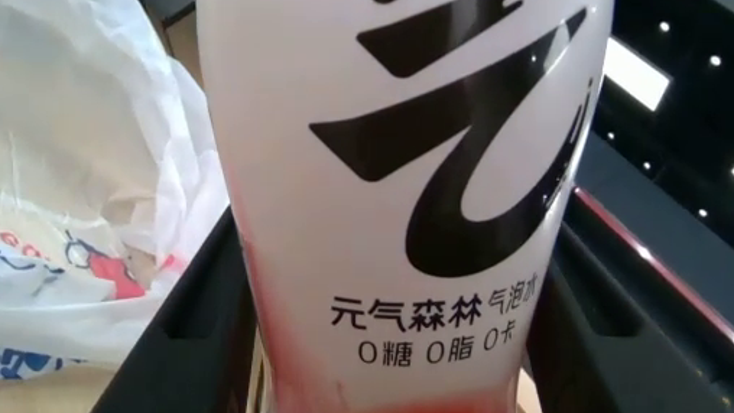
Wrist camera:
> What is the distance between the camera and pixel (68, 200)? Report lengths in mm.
347
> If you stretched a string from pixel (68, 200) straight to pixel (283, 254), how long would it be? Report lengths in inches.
13.7
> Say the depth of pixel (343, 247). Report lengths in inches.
2.6
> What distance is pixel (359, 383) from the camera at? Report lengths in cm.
7.8
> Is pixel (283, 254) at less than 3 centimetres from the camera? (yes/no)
no
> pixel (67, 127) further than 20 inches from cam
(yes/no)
no
